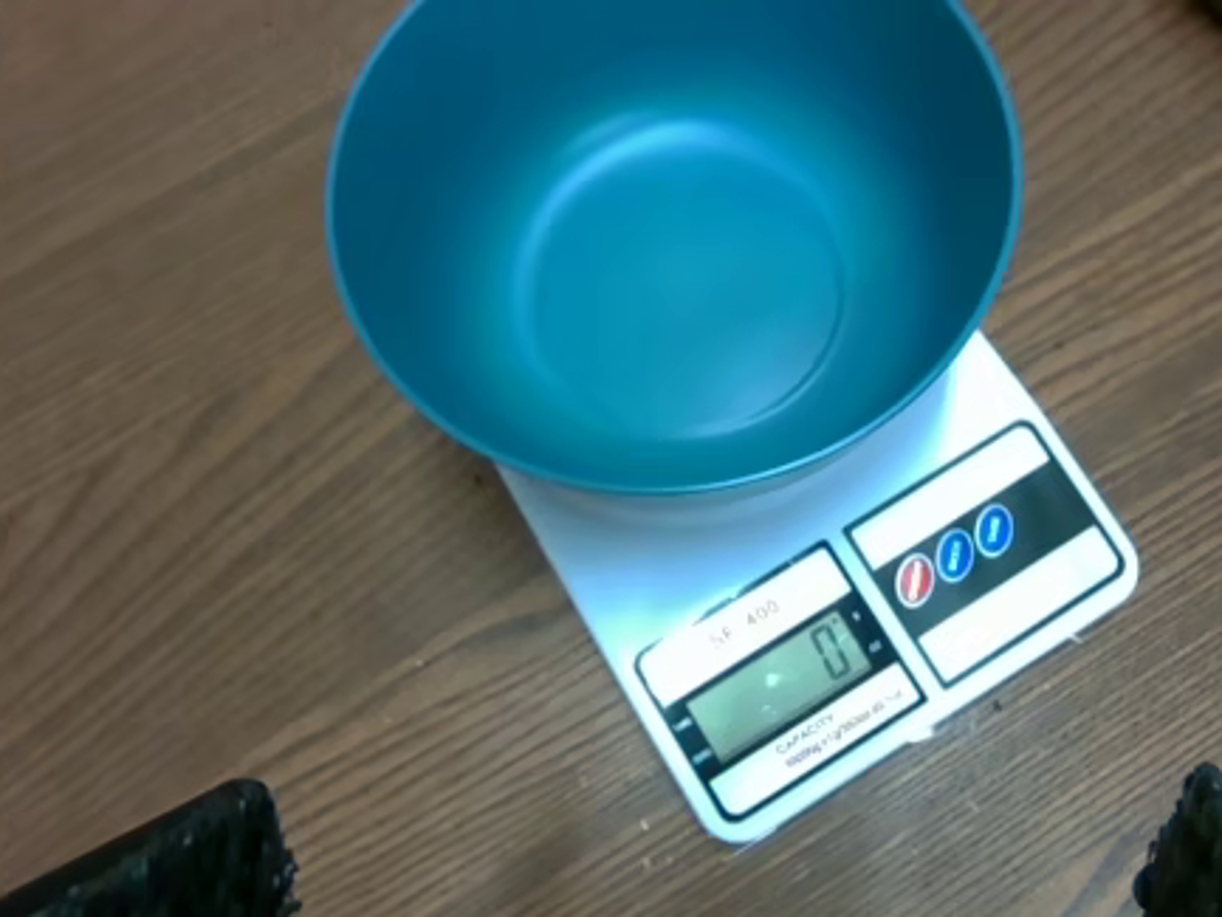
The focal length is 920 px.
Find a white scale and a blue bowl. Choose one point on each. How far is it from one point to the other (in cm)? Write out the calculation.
White scale: at (822, 605), depth ≈ 27.1 cm
Blue bowl: at (678, 196), depth ≈ 28.8 cm
Offset across the image ≈ 13.4 cm
Depth offset = 28.8 − 27.1 = 1.7 cm
Distance = √(offset across the image² + depth offset²) = √(13.4² + 1.7²) = 13.5 cm
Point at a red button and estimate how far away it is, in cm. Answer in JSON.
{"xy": [915, 577], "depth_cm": 27.3}
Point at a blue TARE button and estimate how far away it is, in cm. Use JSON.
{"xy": [997, 520], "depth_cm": 27.6}
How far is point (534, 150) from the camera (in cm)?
28.0
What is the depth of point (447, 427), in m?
0.201
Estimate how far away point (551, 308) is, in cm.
27.9
